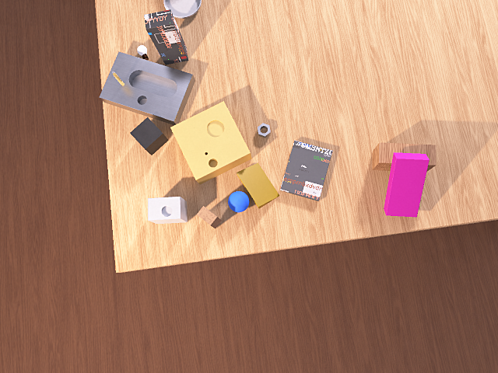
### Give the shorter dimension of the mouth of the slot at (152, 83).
around 4.1 cm

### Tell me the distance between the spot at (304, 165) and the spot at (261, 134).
around 11.2 cm

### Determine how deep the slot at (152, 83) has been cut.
around 2.3 cm

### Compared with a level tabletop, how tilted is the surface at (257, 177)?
around 31 deg

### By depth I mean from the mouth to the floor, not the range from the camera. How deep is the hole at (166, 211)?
around 0.8 cm

